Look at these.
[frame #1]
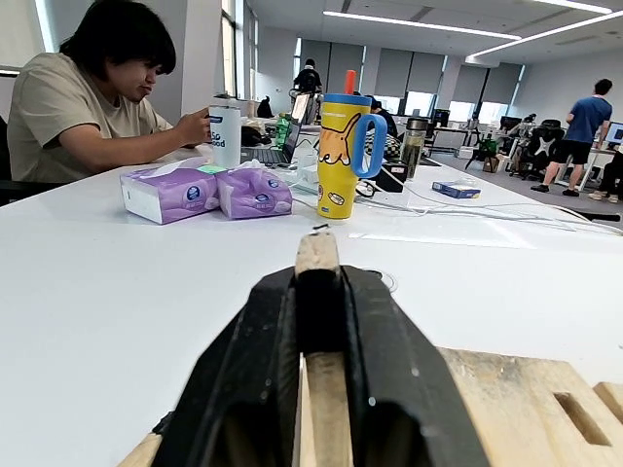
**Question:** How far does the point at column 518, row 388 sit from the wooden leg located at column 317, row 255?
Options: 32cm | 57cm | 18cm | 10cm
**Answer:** 18cm

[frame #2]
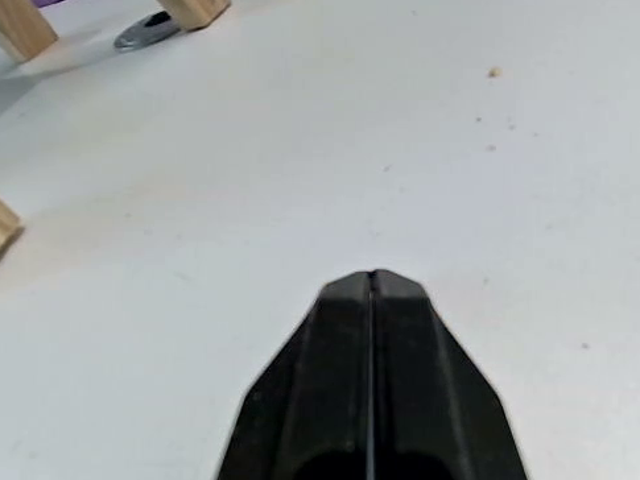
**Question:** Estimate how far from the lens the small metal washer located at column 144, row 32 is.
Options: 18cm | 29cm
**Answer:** 29cm

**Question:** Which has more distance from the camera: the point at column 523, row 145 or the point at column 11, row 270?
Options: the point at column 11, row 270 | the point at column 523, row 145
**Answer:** the point at column 11, row 270

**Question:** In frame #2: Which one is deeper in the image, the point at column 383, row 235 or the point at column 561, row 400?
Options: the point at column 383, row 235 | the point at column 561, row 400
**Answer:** the point at column 383, row 235

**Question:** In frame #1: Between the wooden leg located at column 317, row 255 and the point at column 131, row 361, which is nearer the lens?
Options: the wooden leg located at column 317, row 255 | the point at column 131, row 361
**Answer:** the wooden leg located at column 317, row 255

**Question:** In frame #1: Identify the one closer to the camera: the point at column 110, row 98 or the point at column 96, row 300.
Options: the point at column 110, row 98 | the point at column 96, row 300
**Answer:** the point at column 96, row 300

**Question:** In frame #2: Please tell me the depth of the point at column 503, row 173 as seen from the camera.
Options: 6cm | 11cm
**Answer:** 11cm

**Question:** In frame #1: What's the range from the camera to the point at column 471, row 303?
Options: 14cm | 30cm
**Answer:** 30cm

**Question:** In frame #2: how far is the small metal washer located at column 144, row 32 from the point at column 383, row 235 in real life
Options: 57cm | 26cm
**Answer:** 26cm

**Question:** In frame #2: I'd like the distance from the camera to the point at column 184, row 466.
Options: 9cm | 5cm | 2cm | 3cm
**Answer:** 9cm

